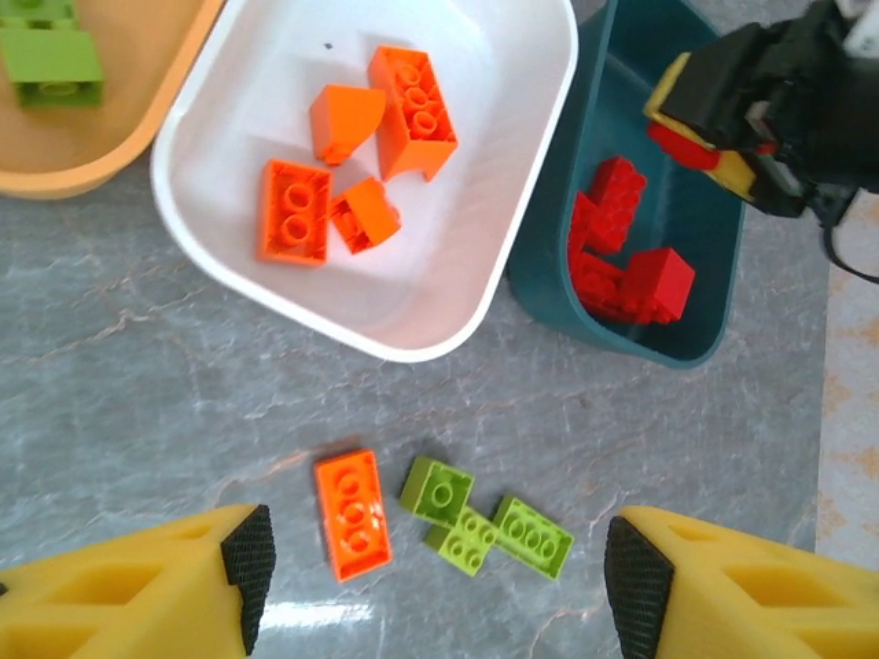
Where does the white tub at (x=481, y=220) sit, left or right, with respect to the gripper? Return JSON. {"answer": "right"}
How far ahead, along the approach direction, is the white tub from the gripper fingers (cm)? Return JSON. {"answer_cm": 23.1}
